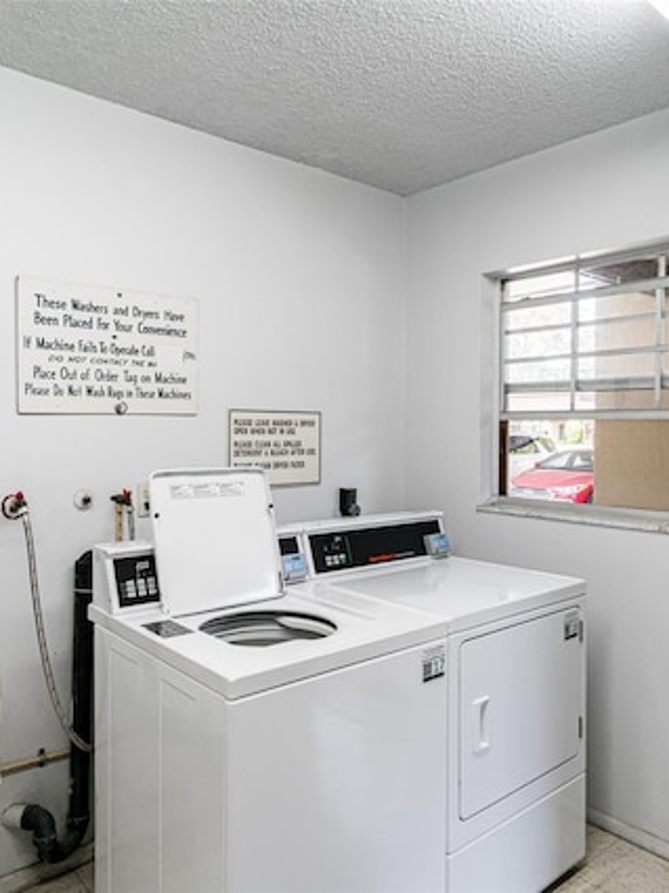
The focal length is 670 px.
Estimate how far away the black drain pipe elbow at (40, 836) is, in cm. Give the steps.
Opposite edges: (1, 818), (83, 843)
True size: about 26.0 cm
Size in pixels = sqrt((83 - 1)^2 + (843 - 818)^2) = 86 px
Distance from the camera = focal length * true size / size in pixels = 670 * 26.0 / 86 = 202.6 cm
